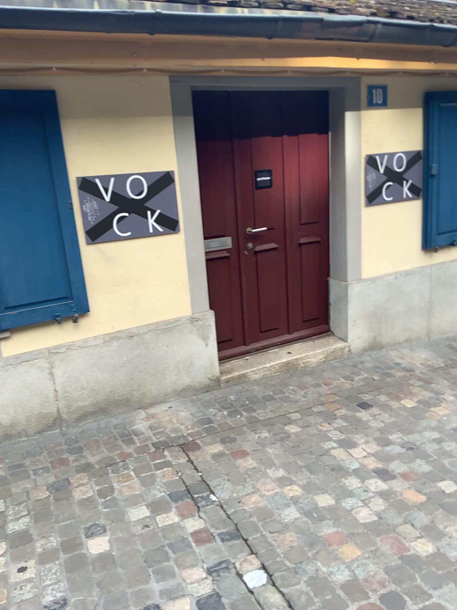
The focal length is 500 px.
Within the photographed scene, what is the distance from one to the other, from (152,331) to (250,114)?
1689 mm

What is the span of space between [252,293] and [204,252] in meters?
0.55

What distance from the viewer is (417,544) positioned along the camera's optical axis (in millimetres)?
2090

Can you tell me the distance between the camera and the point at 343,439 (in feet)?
9.59

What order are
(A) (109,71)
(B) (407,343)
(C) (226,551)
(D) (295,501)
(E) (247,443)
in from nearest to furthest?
(C) (226,551), (D) (295,501), (A) (109,71), (E) (247,443), (B) (407,343)

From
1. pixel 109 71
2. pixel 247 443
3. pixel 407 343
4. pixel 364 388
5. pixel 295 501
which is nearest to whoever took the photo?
pixel 295 501

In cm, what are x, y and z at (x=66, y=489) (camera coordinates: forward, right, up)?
(252, -81, -91)

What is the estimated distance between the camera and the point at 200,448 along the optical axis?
2.85 metres

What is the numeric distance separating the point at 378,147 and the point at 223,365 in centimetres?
209

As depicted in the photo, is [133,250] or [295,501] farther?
[133,250]

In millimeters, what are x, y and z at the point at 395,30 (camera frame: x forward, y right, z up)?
(3234, 1078, 1767)

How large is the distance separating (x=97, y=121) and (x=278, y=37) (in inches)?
44.7

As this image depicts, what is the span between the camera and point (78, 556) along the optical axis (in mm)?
2086

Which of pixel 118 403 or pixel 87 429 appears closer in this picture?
pixel 87 429

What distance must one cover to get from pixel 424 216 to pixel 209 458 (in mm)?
2823

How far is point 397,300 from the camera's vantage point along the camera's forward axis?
172 inches

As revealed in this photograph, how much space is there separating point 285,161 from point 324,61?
0.85m

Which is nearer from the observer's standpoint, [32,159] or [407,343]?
[32,159]

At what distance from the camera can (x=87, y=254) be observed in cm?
300

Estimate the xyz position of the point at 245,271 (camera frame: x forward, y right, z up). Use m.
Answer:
(3.85, 0.13, 0.25)

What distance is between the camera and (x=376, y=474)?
257 centimetres

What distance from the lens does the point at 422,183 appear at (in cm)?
421

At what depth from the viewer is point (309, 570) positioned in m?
1.98
